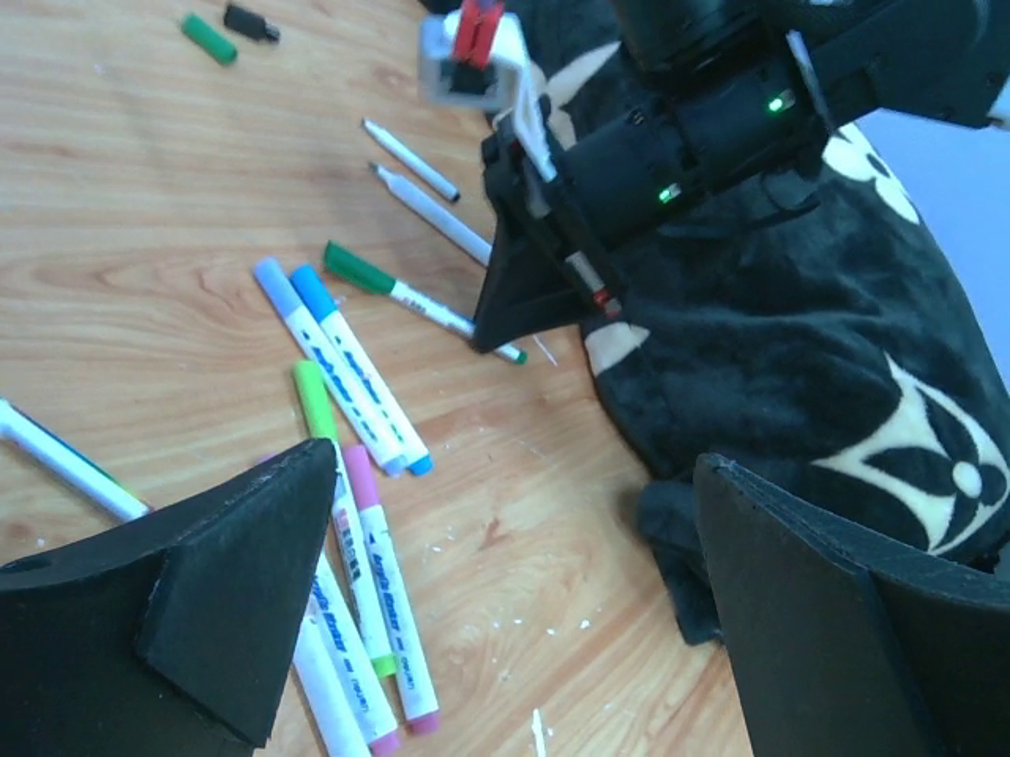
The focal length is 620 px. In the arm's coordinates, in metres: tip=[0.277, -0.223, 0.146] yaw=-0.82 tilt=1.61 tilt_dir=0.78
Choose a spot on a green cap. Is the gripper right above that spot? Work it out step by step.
Green cap: at (341, 261)
Where the gripper would land: (286, 626)
Gap right in the image ≈ -0.028 m (measured parallel to the ground, though from here the point appears right of the landing spot)
Gap up in the image ≈ 0.187 m
Image right, in the arm's axes = (cos(yaw), sin(yaw)) = (cos(-0.82), sin(-0.82)) = (0.682, -0.731)
Image up, in the arm's axes = (-sin(yaw), cos(yaw)) = (0.731, 0.682)
Move = gap right × image right + gap up × image up = -0.028 × (0.682, -0.731) + 0.187 × (0.731, 0.682) = (0.118, 0.148) m
New position = tip + move = (0.277, -0.223) + (0.118, 0.148) = (0.395, -0.075) m
Length of the move = √(0.118² + 0.148²) = 0.189 m
Lined up (within 0.02 m)? 0.189 ≥ 0.02, so no
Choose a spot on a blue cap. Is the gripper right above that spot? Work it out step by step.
Blue cap: at (310, 287)
Where the gripper would land: (286, 626)
Gap right in the image ≈ -0.039 m (measured parallel to the ground, though from here the point appears right of the landing spot)
Gap up in the image ≈ 0.158 m
Image right, in the arm's axes = (cos(yaw), sin(yaw)) = (cos(-0.82), sin(-0.82)) = (0.682, -0.731)
Image up, in the arm's axes = (-sin(yaw), cos(yaw)) = (0.731, 0.682)
Move = gap right × image right + gap up × image up = -0.039 × (0.682, -0.731) + 0.158 × (0.731, 0.682) = (0.089, 0.136) m
New position = tip + move = (0.277, -0.223) + (0.089, 0.136) = (0.366, -0.087) m
Length of the move = √(0.089² + 0.136²) = 0.163 m
Lined up (within 0.02 m)? 0.163 ≥ 0.02, so no
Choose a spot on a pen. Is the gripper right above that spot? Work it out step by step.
Pen: at (381, 134)
Where the gripper would land: (286, 626)
Gap right in the image ≈ -0.033 m (measured parallel to the ground, though from here the point appears right of the landing spot)
Gap up in the image ≈ 0.331 m
Image right, in the arm's axes = (cos(yaw), sin(yaw)) = (cos(-0.82), sin(-0.82)) = (0.682, -0.731)
Image up, in the arm's axes = (-sin(yaw), cos(yaw)) = (0.731, 0.682)
Move = gap right × image right + gap up × image up = -0.033 × (0.682, -0.731) + 0.331 × (0.731, 0.682) = (0.219, 0.250) m
New position = tip + move = (0.277, -0.223) + (0.219, 0.250) = (0.496, 0.027) m
Length of the move = √(0.219² + 0.250²) = 0.332 m
Lined up (within 0.02 m)? 0.332 ≥ 0.02, so no
